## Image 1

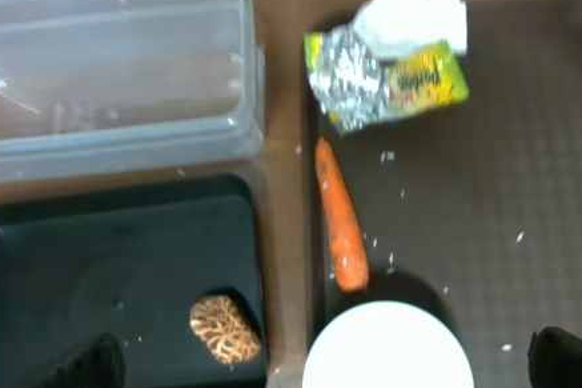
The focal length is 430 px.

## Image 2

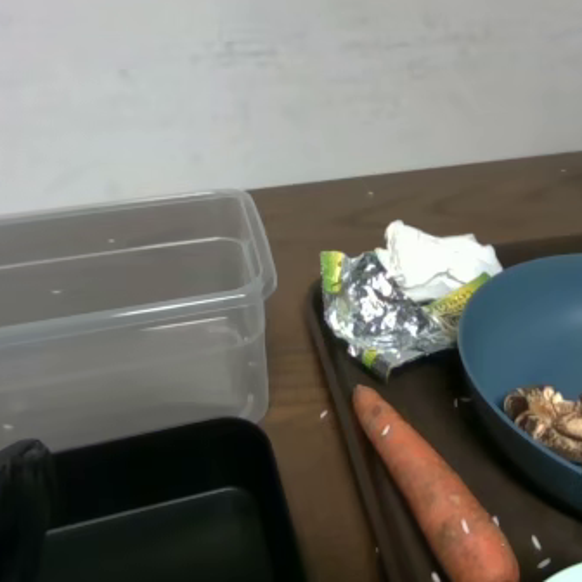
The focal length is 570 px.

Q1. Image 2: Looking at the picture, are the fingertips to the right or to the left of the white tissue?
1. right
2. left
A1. 2.

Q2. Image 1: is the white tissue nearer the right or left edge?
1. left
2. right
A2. 2.

